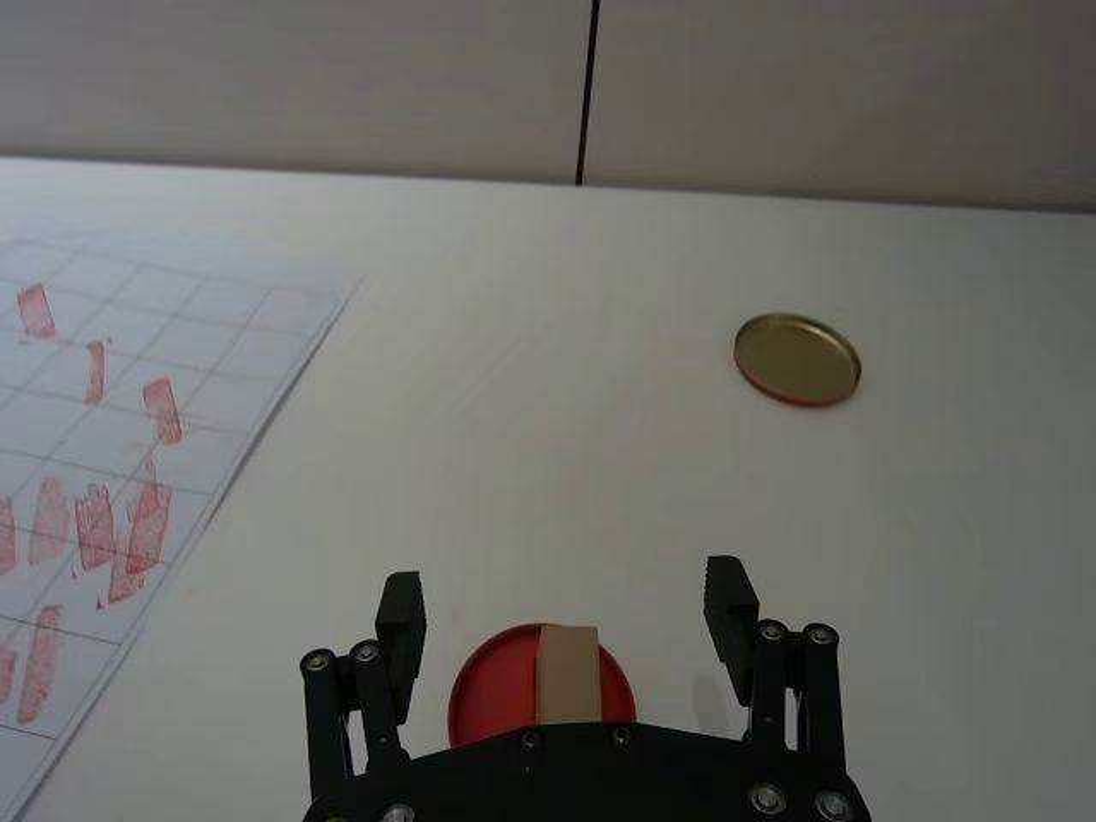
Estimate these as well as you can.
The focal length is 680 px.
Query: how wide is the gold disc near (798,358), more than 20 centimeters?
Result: No
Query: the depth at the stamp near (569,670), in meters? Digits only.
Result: 0.233
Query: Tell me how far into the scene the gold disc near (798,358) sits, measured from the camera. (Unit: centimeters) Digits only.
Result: 35.9
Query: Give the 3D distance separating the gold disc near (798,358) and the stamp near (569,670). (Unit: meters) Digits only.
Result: 0.214
